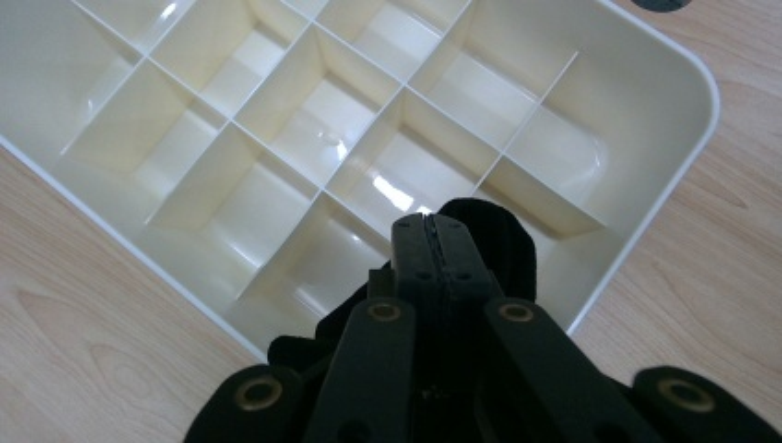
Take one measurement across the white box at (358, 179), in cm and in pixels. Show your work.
Real size ≈ 25.3 cm
Edges: (43, 179), (679, 179)
Size in the image = 679 - 43 = 636 px
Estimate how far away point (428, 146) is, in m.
0.233
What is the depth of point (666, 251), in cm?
22.3
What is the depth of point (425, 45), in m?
0.241
